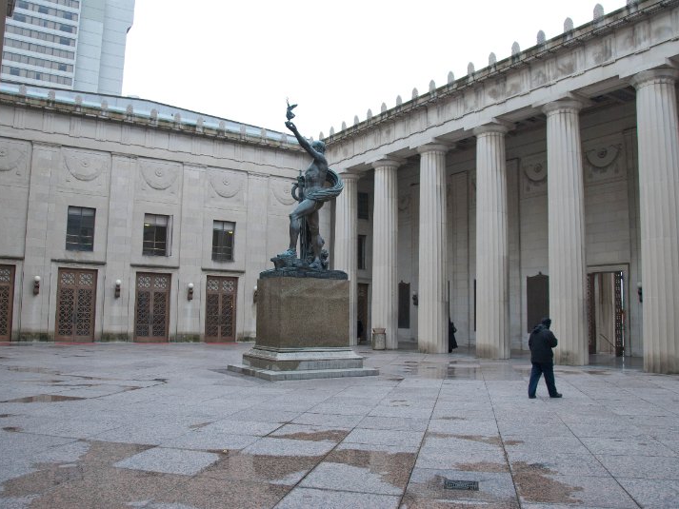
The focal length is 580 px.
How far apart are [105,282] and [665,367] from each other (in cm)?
2437

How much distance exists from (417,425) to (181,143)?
2668 centimetres

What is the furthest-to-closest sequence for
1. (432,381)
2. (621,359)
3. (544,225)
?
(544,225) → (621,359) → (432,381)

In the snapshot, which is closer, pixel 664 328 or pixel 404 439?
pixel 404 439

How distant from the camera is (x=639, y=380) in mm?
15374

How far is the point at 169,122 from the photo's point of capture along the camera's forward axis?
31032mm

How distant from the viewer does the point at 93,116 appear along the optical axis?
29.3 meters

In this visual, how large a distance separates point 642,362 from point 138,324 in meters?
22.8

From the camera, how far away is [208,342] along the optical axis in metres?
30.8

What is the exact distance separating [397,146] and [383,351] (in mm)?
10089

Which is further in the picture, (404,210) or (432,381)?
(404,210)

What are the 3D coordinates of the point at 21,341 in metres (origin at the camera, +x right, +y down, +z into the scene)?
(-14.78, 4.03, 26.65)

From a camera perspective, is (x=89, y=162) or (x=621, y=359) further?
(x=89, y=162)

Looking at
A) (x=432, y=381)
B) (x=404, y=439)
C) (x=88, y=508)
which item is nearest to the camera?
(x=88, y=508)

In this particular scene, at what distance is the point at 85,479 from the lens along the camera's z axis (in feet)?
17.4

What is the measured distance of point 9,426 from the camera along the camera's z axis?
7.46 metres

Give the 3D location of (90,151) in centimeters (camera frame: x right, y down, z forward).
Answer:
(-1266, -523, 2927)

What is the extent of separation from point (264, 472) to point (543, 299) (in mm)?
24730

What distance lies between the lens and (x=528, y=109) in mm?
22851

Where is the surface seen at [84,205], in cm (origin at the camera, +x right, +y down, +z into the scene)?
(-1279, -243, 2881)

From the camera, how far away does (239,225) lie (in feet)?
107

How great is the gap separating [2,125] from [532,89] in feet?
78.9

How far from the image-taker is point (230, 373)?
14611 mm
